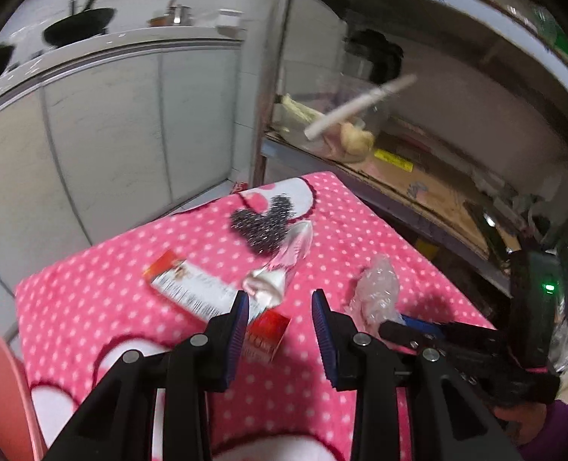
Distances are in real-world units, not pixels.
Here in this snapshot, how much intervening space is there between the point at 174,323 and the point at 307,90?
1.439 ft

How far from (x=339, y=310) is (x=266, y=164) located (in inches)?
15.20

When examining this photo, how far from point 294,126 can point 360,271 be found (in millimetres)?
310

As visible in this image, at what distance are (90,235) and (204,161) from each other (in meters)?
0.583

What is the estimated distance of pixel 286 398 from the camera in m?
0.151

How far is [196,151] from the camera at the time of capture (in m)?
0.893

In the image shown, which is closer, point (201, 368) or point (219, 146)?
point (201, 368)

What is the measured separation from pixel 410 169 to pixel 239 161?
33.71 inches

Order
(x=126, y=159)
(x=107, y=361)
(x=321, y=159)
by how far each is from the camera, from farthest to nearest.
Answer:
(x=126, y=159) → (x=321, y=159) → (x=107, y=361)

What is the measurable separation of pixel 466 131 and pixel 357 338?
0.765 metres

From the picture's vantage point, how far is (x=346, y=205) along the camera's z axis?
1.144 ft

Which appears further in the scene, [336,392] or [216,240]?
[216,240]

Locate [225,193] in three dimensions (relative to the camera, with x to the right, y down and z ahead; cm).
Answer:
(-29.0, -18.4, 112.5)

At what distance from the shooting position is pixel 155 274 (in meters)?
0.184

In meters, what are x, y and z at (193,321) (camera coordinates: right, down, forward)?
(-0.081, 0.081, 0.186)

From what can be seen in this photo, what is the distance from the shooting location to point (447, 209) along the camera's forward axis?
1.123 feet

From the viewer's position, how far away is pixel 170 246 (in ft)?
0.773

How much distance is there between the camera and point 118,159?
1.952 feet

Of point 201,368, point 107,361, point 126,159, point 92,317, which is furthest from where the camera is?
point 126,159

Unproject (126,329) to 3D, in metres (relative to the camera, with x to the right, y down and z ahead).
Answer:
(-0.144, 0.090, 0.162)

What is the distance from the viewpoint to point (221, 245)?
0.839 ft

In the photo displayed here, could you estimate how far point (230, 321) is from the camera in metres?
0.091
